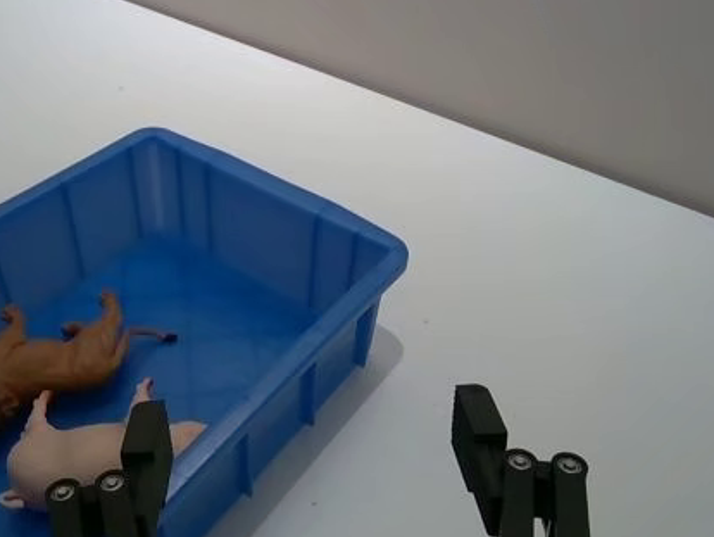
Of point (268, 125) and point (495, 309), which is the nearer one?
point (495, 309)

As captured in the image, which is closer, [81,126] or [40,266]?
[40,266]

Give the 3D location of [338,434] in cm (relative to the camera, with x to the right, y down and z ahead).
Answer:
(-0.9, 8.0, 33.2)

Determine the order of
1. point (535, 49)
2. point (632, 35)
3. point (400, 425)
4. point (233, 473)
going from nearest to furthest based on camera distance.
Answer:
1. point (233, 473)
2. point (400, 425)
3. point (632, 35)
4. point (535, 49)

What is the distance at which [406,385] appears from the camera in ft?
1.179

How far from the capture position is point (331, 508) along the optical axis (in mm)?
303

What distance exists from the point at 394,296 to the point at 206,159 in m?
0.136

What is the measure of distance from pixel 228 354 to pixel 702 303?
0.287 metres

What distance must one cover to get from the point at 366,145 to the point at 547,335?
211mm

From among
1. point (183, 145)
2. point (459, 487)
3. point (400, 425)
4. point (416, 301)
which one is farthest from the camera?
point (416, 301)

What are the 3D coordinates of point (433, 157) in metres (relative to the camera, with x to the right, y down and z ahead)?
(0.058, -0.085, 0.523)

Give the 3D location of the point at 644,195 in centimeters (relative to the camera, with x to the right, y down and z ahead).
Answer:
(20.7, -5.3, 51.2)

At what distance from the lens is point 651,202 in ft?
1.663

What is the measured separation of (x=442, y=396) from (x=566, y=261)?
14.6cm

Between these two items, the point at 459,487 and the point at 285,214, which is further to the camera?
the point at 285,214

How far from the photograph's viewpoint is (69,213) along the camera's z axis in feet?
1.150

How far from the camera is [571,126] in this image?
52.8cm

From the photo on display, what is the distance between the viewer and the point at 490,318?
0.403m

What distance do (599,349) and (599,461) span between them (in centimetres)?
7.5

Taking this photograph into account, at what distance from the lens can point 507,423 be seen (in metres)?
0.349

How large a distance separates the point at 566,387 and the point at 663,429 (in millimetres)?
48

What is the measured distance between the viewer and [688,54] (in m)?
0.459

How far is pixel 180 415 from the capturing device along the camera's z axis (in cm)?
32.6
